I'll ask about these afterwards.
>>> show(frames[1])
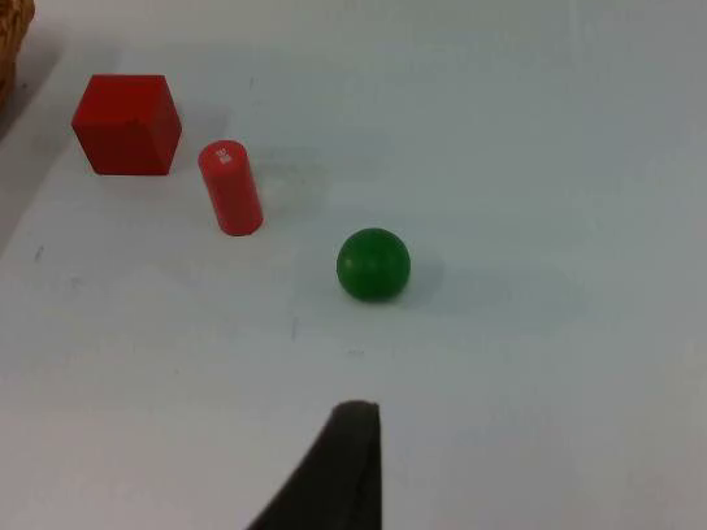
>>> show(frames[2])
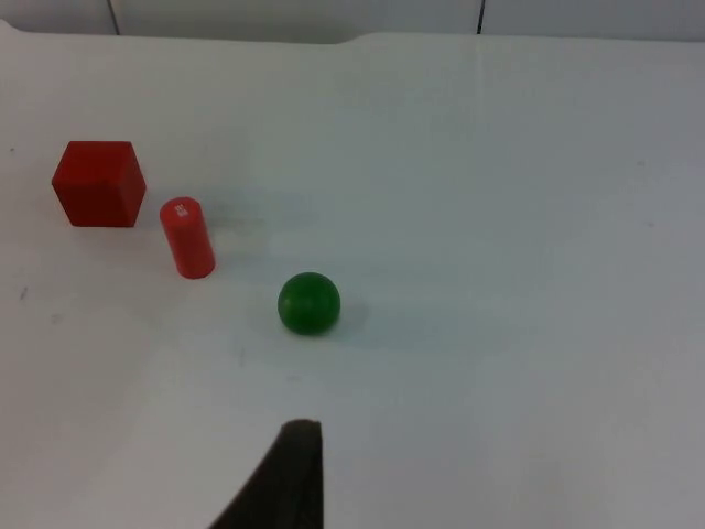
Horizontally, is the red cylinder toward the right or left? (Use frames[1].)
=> left
